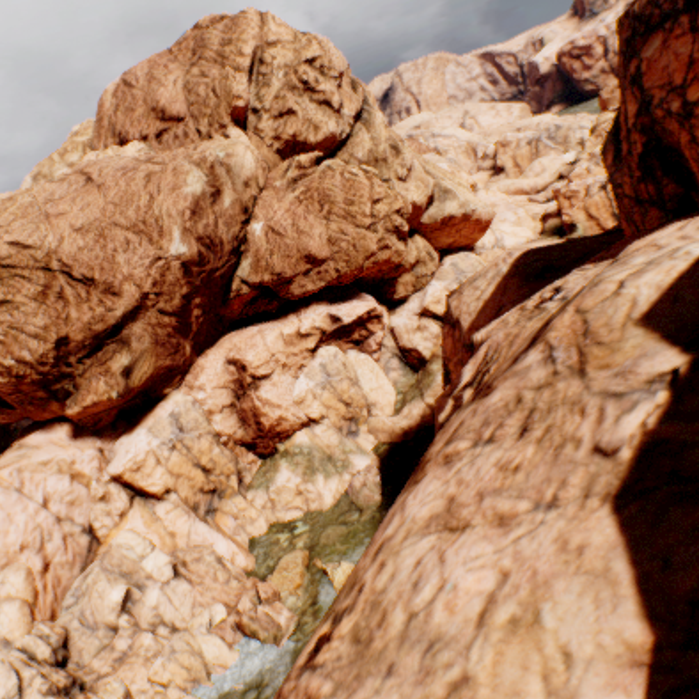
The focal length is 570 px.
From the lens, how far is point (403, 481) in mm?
37710

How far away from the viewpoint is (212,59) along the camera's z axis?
41.2m

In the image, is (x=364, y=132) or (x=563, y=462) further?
(x=364, y=132)

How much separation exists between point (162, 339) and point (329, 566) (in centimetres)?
1625

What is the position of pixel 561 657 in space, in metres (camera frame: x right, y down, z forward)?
(1.78, 2.63, 5.68)

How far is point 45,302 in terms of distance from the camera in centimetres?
3086

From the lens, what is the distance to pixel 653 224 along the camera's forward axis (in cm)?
1474

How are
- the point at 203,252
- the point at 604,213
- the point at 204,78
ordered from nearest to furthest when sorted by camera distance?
1. the point at 203,252
2. the point at 204,78
3. the point at 604,213

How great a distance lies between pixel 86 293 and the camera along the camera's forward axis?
31542 mm

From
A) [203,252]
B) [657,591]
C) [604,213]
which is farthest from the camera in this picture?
[604,213]

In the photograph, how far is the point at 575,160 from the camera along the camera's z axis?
65.0m

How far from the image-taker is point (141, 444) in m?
35.1

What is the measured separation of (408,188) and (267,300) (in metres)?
14.5

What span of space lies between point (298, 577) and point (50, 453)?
15.9 meters

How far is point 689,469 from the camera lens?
6261mm

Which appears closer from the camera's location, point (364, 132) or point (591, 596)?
point (591, 596)

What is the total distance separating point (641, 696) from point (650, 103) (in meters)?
12.6

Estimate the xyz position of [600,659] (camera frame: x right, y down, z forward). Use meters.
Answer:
(2.03, 2.52, 5.49)

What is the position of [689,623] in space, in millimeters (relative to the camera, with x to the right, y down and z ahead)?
(2638, 2120, 5300)

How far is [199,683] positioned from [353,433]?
19936 millimetres

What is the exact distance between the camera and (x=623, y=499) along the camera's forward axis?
6.51m

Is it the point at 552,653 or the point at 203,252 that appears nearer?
the point at 552,653

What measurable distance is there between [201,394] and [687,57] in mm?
32529
